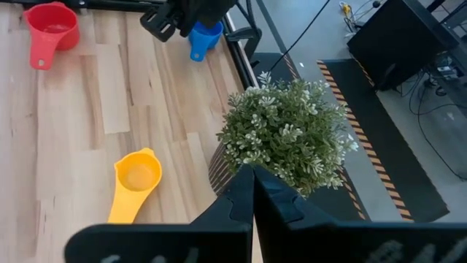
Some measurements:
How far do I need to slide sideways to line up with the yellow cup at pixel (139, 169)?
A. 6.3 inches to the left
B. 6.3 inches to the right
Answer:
A. 6.3 inches to the left
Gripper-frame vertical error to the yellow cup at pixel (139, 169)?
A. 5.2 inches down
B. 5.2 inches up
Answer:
A. 5.2 inches down
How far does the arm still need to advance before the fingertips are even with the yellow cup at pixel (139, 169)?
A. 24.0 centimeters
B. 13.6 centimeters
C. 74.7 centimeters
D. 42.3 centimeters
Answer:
A. 24.0 centimeters
